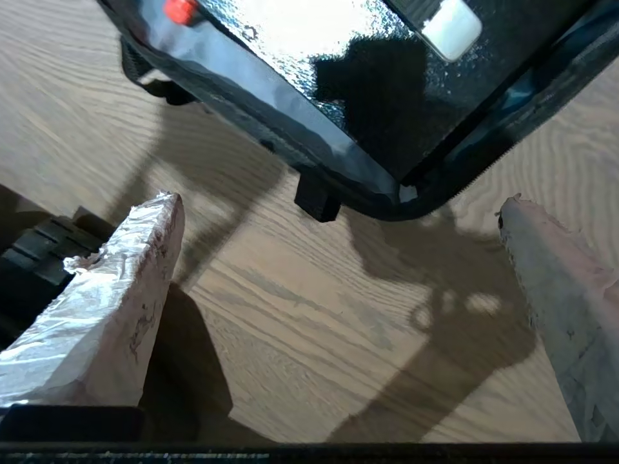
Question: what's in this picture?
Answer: Two worn, tape-covered gripper fingers point toward an open black case holding a shiny dark item, on a wood-grain surface.

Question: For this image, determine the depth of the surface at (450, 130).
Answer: 25.5 cm

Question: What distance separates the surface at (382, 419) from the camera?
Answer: 57.6 cm

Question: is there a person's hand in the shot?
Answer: No, there's no hand visible in the shot.

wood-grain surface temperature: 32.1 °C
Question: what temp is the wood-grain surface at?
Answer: The wood-grain surface is at 32.1 °C.

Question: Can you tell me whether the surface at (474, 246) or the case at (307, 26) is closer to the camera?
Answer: the case at (307, 26)

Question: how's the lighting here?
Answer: It's uneven, with bright glare on the shiny dark surface and strong shadows across the wood.

